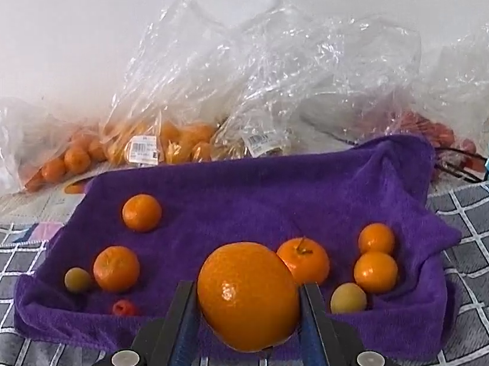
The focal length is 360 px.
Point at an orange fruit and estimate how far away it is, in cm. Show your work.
Pixel: (246, 288)
Opposite edges: (230, 244), (266, 347)
Size in the image = sqrt((266 - 230)^2 + (347 - 244)^2) = 109 px
True size: about 3.4 cm
Distance from the camera = focal length * true size / size in the image = 360 * 3.4 / 109 = 11.2 cm
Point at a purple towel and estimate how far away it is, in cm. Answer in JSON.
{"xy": [269, 201], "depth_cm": 37.5}
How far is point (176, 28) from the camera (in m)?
0.398
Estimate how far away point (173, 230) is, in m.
0.359
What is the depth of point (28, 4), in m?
0.446
